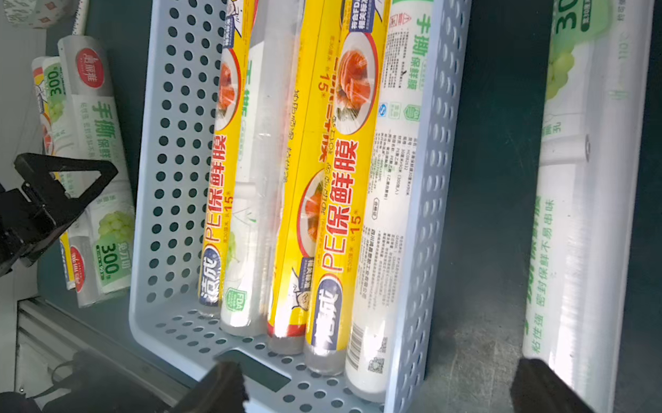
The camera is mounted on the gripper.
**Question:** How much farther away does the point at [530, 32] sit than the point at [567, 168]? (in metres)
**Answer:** 0.043 m

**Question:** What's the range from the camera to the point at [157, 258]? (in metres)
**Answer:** 0.345 m

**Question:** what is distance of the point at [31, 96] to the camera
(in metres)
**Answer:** 0.636 m

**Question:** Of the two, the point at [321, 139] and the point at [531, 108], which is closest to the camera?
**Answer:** the point at [531, 108]

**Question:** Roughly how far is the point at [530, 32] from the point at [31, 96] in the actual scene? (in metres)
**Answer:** 0.751 m

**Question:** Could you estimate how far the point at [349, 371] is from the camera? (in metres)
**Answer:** 0.254 m

